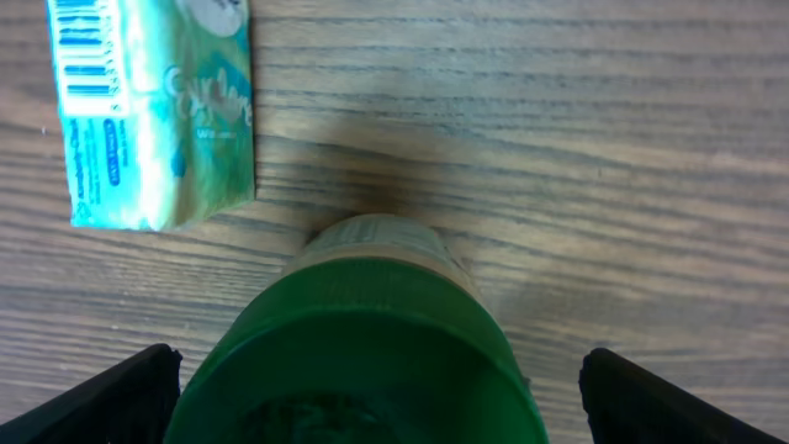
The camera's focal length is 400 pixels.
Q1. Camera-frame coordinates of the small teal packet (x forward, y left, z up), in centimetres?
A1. 8.7, 5.3, 3.6

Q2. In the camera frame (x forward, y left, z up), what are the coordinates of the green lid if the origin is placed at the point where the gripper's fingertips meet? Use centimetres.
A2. -3.2, 0.4, 1.6

